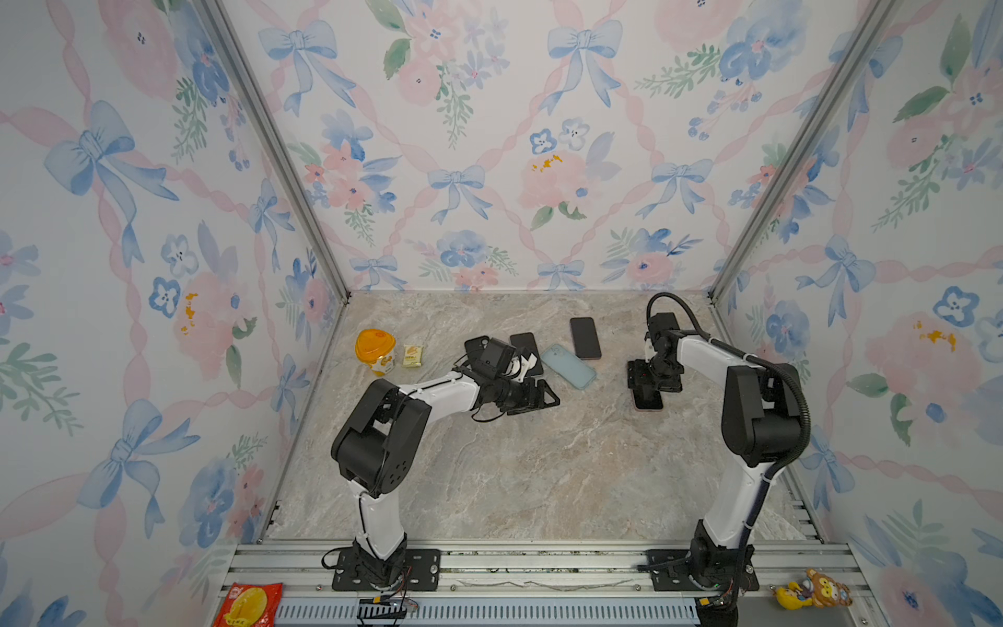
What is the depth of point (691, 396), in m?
1.005
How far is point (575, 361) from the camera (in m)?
1.067
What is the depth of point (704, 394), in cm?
101.0
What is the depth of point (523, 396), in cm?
83.9
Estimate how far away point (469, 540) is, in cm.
80.3
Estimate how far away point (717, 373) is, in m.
0.630
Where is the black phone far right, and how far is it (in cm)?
(586, 346), 109.7 cm
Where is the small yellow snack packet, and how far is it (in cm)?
(411, 355), 106.4 cm
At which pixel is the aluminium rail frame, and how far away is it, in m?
(556, 583), 0.745 m
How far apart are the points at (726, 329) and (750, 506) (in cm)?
73.9
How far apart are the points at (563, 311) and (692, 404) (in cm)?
43.7
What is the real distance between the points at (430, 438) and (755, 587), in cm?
72.1
